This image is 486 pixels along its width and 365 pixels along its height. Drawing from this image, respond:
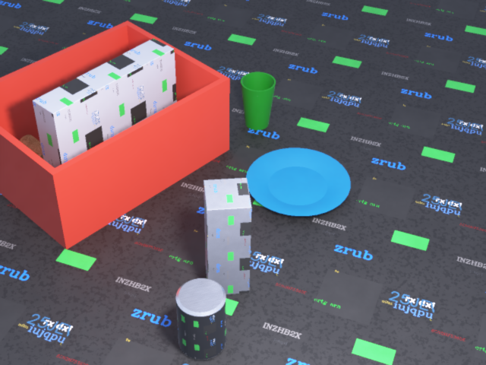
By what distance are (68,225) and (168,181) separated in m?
0.23

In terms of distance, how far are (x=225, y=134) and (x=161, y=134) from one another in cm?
18.4

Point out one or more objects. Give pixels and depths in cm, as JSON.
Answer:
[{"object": "cup", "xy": [257, 99], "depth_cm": 161.8}, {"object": "plate", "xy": [298, 182], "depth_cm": 155.0}]

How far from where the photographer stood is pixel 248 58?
1.89 metres

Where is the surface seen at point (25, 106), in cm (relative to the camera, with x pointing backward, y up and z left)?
(-156.9, 14.8, 42.2)

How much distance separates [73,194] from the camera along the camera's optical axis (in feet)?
4.45

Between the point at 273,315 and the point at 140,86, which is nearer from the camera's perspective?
the point at 273,315

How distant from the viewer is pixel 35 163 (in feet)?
4.36

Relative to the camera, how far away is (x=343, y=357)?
1244 millimetres

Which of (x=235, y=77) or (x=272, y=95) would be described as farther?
(x=235, y=77)

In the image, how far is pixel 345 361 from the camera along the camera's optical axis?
4.064 ft

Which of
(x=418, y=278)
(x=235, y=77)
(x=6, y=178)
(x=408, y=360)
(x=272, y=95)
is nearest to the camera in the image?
(x=408, y=360)

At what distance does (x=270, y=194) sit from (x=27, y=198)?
442mm

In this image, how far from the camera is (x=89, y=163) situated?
1.35m

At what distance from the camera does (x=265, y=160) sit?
62.30 inches

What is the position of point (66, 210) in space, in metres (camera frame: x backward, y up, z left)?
(-1.362, -0.047, 0.298)

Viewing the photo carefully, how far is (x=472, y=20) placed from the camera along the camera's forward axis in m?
2.04

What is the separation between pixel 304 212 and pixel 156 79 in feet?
1.25
